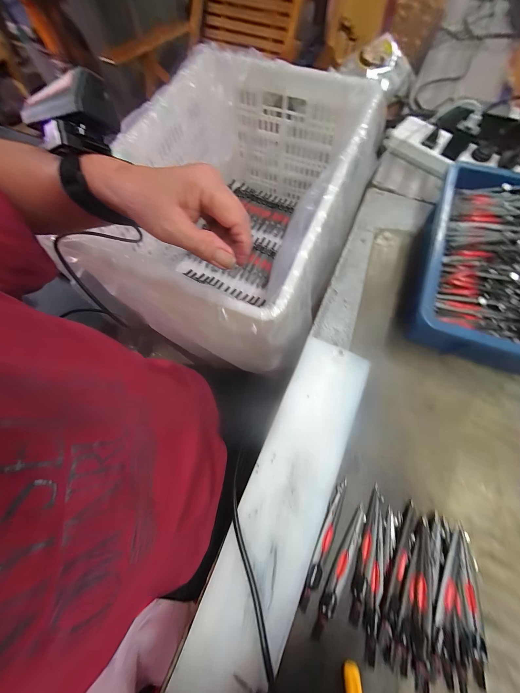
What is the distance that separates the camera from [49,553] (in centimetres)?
14.7

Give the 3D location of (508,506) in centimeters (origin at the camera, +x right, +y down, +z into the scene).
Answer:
(28.9, 18.6, 28.7)

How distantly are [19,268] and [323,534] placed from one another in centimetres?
40.3

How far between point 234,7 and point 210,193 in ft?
4.589

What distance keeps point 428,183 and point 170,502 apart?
63.0 cm

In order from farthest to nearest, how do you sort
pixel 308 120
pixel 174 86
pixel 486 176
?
pixel 308 120
pixel 174 86
pixel 486 176

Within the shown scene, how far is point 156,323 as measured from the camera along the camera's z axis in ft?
1.348

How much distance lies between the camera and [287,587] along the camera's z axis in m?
0.259

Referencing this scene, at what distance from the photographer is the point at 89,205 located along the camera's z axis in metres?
0.212

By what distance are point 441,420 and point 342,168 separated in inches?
14.34

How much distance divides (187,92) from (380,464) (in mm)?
692

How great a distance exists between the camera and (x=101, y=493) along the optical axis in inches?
7.05

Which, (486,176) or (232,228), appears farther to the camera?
(486,176)

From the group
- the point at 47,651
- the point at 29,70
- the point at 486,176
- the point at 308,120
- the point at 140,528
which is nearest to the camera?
the point at 47,651

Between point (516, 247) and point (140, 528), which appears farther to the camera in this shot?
point (516, 247)

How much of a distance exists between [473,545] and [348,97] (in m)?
0.683

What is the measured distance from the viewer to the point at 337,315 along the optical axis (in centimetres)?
37.5

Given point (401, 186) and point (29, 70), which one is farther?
point (29, 70)

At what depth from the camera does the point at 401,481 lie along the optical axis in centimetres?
30.1

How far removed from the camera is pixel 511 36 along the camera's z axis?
1.919 ft

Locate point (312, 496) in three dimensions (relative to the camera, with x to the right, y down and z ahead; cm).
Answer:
(6.2, 17.6, 29.0)

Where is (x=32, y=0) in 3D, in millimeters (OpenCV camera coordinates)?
(-1369, -2079, 1482)

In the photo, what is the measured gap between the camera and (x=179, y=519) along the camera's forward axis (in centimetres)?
26.7
